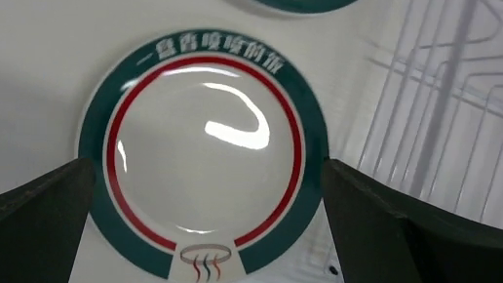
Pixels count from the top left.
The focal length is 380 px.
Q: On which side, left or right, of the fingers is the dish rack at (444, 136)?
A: It's right for the dish rack.
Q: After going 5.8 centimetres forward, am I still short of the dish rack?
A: yes
